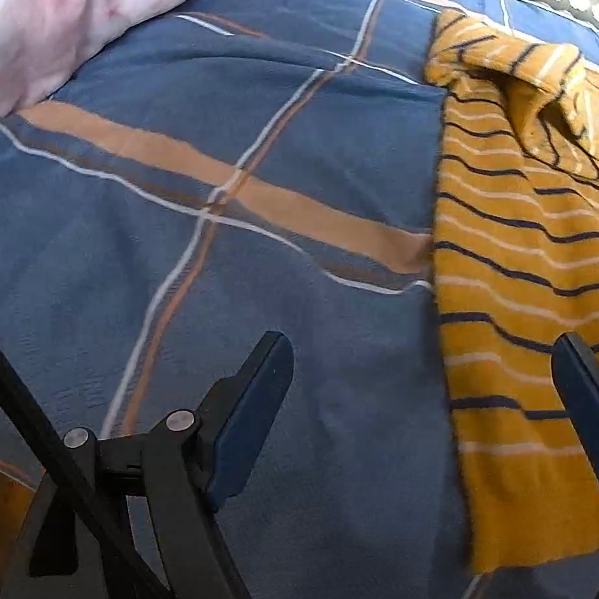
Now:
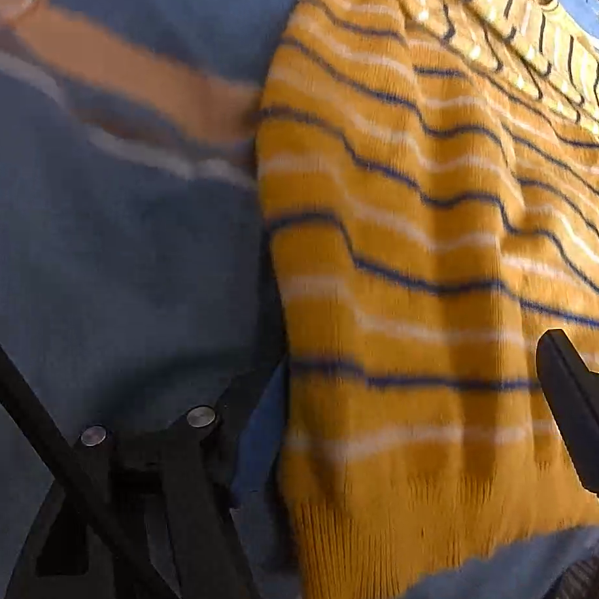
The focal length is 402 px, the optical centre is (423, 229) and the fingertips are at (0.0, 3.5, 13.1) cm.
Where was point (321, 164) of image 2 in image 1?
[477, 280]
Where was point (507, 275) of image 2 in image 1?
out of view
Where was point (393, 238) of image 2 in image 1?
[533, 321]
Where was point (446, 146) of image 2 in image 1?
[569, 249]
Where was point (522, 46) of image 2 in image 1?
out of view
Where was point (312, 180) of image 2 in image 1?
[471, 292]
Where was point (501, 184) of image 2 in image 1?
out of view
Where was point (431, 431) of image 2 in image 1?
[571, 449]
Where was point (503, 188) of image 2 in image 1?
out of view
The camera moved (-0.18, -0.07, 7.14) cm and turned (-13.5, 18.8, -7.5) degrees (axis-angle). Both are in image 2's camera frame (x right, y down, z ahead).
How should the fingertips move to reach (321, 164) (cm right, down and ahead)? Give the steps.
In image 1: (477, 280)
Lens distortion: too large to triangulate
Estimated depth ≈ 13.5 cm
Right of the camera = (x - centre x) × depth / focal length = (321 - 423) × 13.5 / 402 = -3.4 cm
Down from the camera = (y - centre y) × depth / focal length = (164 - 229) × 13.5 / 402 = -2.2 cm
Offset = (right, down, depth) - fingertips = (-3.4, -2.2, 13.5) - (0.0, 3.5, 13.1) = (-3.4, -5.7, 0.4) cm
If I closed now, would that point be between the fingertips? no
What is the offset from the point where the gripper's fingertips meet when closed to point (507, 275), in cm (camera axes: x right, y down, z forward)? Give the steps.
In image 1: out of view, so can't triangulate
Estimated depth ≈ 16.5 cm
Right of the camera = (x - centre x) × depth / focal length = (507 - 423) × 16.5 / 402 = 3.4 cm
Down from the camera = (y - centre y) × depth / focal length = (275 - 229) × 16.5 / 402 = 1.9 cm
Offset = (right, down, depth) - fingertips = (3.4, 1.9, 16.5) - (0.0, 3.5, 13.1) = (3.4, -1.6, 3.4) cm
If I closed now, would that point be between the fingertips? no
